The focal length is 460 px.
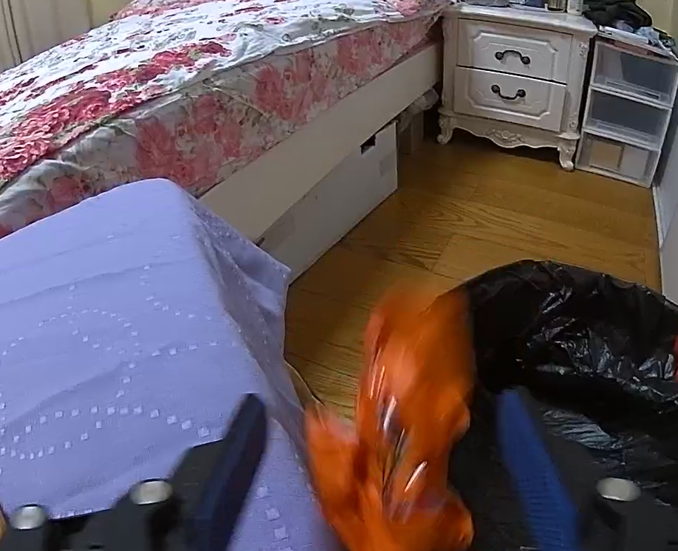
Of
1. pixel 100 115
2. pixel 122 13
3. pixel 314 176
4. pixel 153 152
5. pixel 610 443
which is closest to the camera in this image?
pixel 610 443

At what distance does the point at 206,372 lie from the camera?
7.01 inches

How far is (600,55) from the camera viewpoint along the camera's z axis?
4.045ft

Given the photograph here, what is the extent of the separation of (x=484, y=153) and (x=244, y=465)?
1.712 metres

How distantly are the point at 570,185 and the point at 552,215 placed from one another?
236mm

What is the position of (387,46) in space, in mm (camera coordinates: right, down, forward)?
(122, -638, 1141)

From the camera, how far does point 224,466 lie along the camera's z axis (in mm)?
88

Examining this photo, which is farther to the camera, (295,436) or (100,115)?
(100,115)

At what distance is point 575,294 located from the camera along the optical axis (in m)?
0.300

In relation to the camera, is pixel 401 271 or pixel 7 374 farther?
pixel 401 271

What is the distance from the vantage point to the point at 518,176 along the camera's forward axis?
1.489m

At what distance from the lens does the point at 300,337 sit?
1.037 m

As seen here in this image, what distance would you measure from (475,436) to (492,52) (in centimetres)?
146.7

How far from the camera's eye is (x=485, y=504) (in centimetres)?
27.0

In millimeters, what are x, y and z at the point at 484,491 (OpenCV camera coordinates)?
(98, 150, 277)

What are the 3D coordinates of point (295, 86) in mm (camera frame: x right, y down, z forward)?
(-94, -387, 870)

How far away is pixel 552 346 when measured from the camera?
0.308 m

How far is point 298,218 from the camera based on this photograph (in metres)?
1.096

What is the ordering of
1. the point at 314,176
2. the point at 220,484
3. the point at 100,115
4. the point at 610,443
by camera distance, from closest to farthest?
1. the point at 220,484
2. the point at 610,443
3. the point at 100,115
4. the point at 314,176

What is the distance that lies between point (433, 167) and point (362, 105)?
1.693ft

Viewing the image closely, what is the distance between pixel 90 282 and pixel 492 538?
0.968 feet

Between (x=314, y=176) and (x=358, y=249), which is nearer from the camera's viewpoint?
(x=314, y=176)

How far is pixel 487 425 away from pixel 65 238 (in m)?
0.336
